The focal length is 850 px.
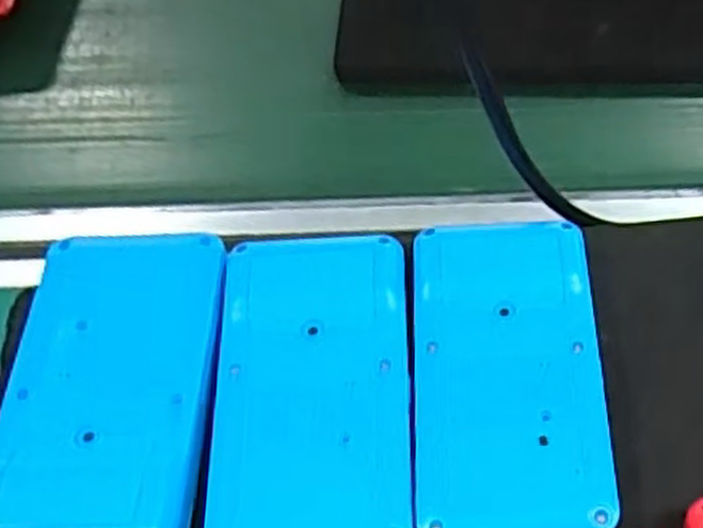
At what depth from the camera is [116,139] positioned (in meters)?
0.461

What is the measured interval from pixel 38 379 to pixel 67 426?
22 millimetres

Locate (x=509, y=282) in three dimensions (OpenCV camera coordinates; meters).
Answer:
(0.056, 0.006, 0.295)

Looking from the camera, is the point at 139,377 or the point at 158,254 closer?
the point at 139,377

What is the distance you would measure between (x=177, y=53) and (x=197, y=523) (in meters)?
0.297

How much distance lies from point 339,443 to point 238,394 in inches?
1.56

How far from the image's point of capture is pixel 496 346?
28.2 centimetres

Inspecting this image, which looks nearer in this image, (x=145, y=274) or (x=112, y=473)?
(x=112, y=473)

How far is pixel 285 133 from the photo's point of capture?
17.63 inches

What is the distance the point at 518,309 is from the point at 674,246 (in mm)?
76

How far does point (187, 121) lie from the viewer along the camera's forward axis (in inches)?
18.27

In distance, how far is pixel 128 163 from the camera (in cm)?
45.4

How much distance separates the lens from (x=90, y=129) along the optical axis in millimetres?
466

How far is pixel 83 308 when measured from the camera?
317 millimetres

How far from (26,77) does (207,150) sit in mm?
116

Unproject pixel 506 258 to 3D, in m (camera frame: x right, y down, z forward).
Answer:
(0.055, -0.002, 0.300)

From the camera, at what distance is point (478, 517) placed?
249 mm

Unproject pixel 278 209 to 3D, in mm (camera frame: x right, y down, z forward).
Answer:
(-31, -24, 423)

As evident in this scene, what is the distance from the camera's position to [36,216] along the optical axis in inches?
17.19

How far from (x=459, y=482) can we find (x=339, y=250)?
3.91 inches

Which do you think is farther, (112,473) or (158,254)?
(158,254)
